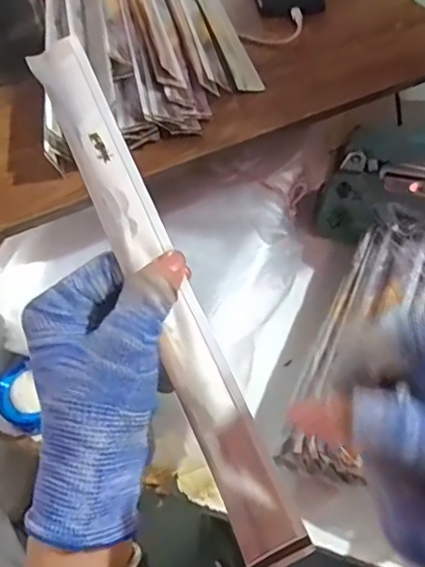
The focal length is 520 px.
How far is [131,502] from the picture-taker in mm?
239

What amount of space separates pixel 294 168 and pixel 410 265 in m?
0.173

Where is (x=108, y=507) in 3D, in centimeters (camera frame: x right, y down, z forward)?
(-4.5, 9.7, 22.5)

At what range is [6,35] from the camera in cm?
50.0

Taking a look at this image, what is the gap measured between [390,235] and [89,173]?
0.379m

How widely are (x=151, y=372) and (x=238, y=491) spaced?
0.063 m

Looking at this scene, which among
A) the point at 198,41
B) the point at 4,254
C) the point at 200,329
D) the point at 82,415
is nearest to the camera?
the point at 82,415

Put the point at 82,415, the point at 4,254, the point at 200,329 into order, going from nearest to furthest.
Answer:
the point at 82,415
the point at 200,329
the point at 4,254

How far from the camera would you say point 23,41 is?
0.506m

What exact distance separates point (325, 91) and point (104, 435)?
0.423 metres

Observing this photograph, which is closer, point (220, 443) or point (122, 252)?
point (220, 443)

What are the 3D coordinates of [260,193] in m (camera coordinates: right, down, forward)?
(0.051, -0.095, 0.552)

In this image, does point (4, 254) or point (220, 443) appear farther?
point (4, 254)

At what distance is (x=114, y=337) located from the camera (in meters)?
0.220

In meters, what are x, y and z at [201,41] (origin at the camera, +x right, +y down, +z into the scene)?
(-0.011, -0.252, 0.549)

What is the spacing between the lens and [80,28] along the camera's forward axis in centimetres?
53.5

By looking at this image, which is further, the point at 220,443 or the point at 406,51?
the point at 406,51

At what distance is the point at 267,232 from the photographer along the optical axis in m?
0.518

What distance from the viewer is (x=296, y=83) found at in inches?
20.65

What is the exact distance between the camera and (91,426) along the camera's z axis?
0.216 metres

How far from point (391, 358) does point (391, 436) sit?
31mm

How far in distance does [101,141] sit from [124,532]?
0.186m

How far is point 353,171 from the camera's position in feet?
1.798
